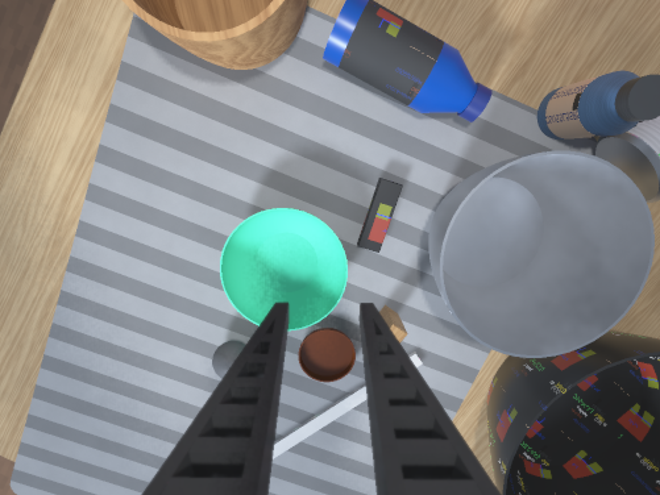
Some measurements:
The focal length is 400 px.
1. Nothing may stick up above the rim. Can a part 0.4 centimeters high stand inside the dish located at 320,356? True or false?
true
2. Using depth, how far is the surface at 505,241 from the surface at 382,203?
about 13.2 centimeters
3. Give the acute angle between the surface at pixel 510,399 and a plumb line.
about 16°
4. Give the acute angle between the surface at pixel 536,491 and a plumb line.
about 19°
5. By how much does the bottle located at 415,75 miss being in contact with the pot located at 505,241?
about 4.2 centimeters
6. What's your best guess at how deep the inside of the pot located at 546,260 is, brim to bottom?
about 10.7 centimeters
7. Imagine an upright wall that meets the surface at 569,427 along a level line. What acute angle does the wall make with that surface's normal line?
about 0°
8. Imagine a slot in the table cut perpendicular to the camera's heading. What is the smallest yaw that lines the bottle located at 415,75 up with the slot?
about 27°
